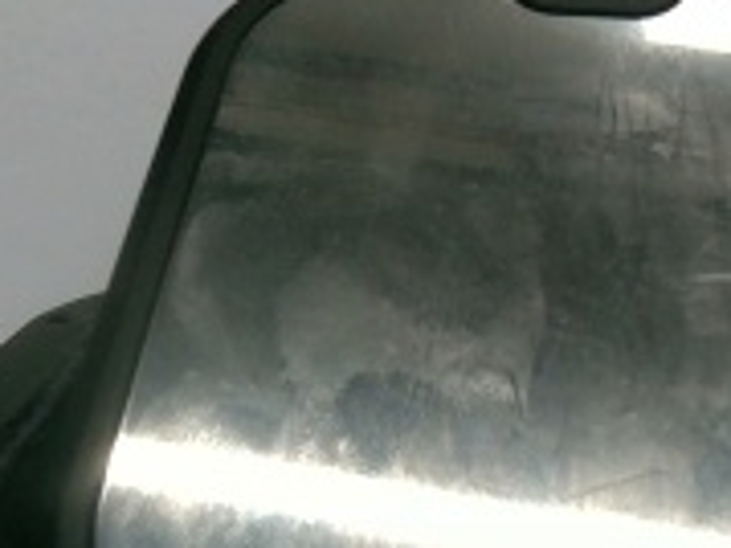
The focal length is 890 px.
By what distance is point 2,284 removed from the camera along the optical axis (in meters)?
0.177

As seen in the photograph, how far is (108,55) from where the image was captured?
0.684ft

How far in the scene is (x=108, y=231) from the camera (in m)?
0.181

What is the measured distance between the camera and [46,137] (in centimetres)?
19.6

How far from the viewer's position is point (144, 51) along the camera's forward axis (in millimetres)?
208
